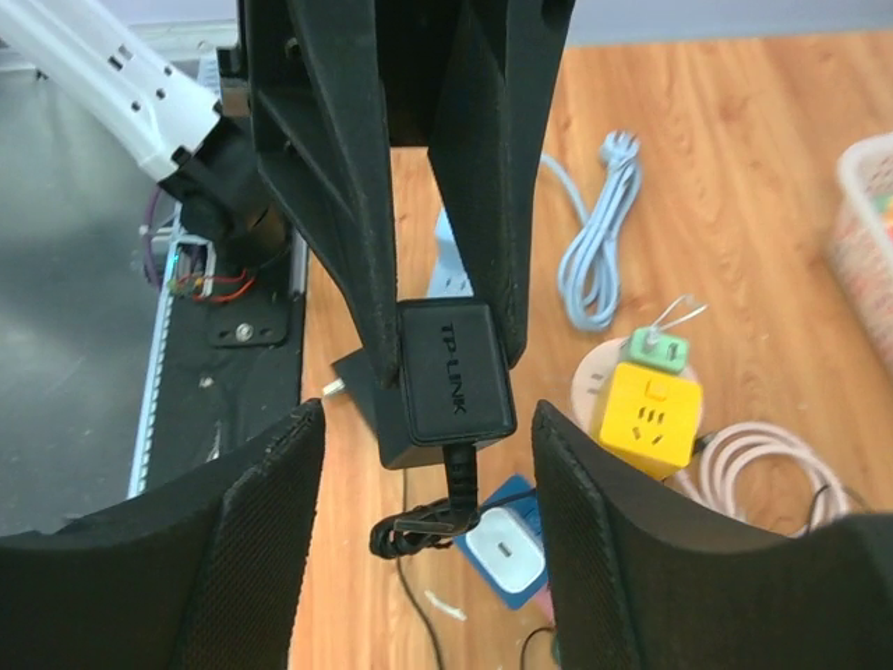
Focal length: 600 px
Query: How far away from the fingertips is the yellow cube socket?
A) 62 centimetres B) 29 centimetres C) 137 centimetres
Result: B
